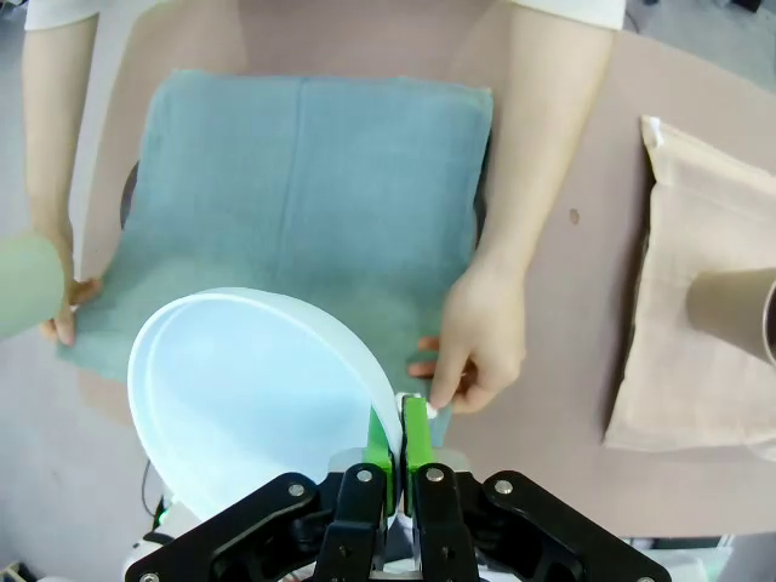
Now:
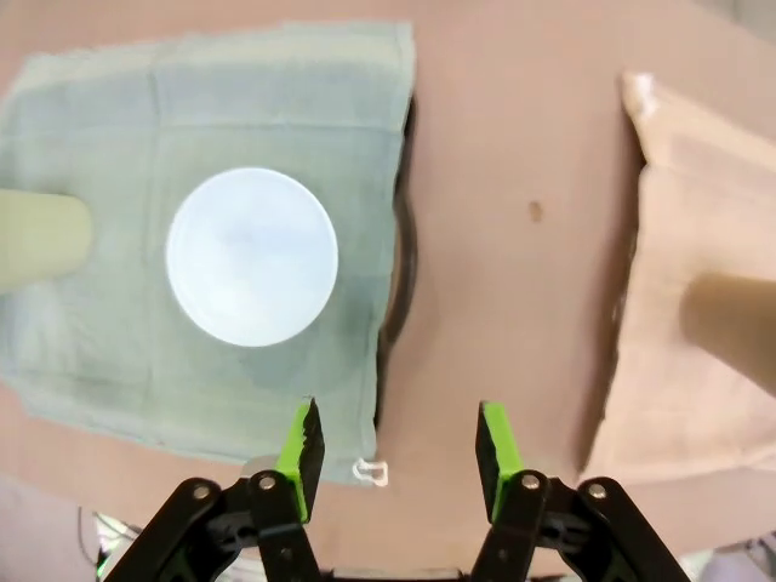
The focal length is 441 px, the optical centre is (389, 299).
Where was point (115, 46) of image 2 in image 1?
[256, 69]
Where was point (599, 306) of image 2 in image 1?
[620, 292]
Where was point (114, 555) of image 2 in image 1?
[174, 512]
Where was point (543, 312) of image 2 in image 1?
[577, 293]
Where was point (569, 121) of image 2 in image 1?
[599, 151]
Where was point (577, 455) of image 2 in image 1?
[603, 417]
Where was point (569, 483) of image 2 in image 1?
[596, 442]
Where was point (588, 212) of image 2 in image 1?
[612, 219]
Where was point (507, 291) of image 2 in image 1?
[550, 275]
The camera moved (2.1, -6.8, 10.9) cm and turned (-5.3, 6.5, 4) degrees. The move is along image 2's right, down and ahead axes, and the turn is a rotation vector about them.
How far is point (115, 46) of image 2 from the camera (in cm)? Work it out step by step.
Match in image 1: (256, 69)
Lens distortion: too large to triangulate
Depth ≈ 28.8 cm
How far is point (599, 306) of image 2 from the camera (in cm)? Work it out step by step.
Match in image 1: (620, 292)
Lens distortion: too large to triangulate
Depth ≈ 32.8 cm
